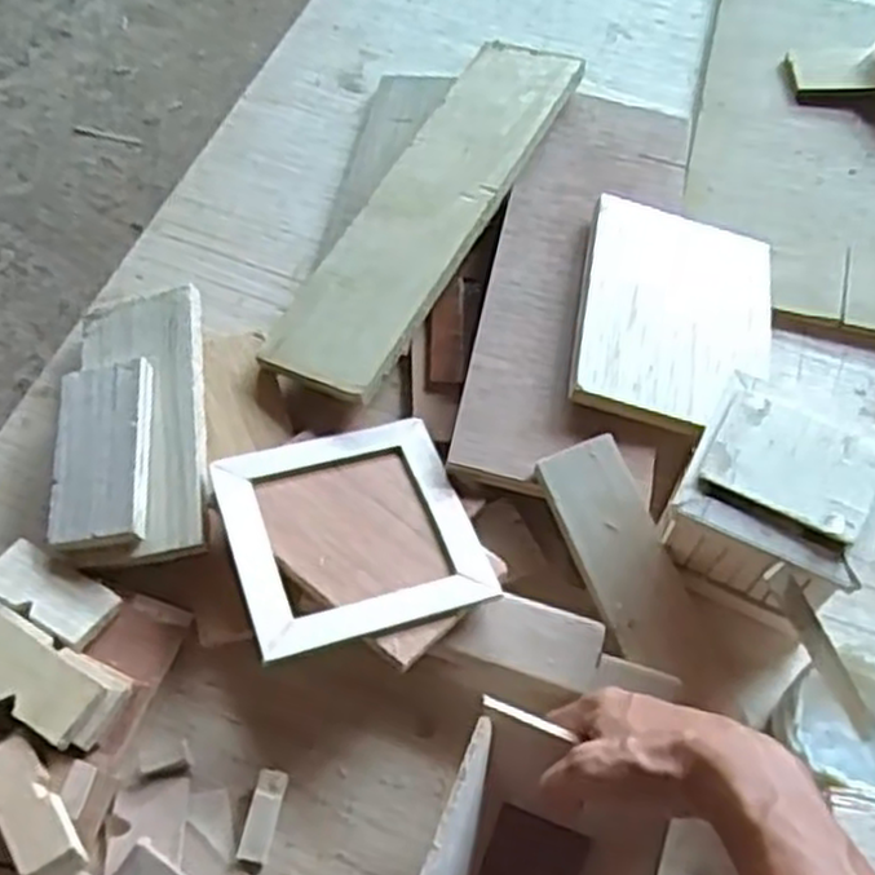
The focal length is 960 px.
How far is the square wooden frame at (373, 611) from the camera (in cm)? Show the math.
Opposite edges: (233, 566), (461, 503)
Real span ~ 15.1 cm
Apparent span = sqrt((461 - 233)**2 + (566 - 503)**2) = 237 px
Depth = focal length * real span / apparent span = 960 * 15.1 / 237 = 61.2 cm
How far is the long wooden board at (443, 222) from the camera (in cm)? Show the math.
Opposite edges: (541, 50), (305, 384)
Real span ~ 32.3 cm
Apparent span = sqrt((541 - 305)**2 + (384 - 50)**2) = 409 px
Depth = focal length * real span / apparent span = 960 * 32.3 / 409 = 75.8 cm
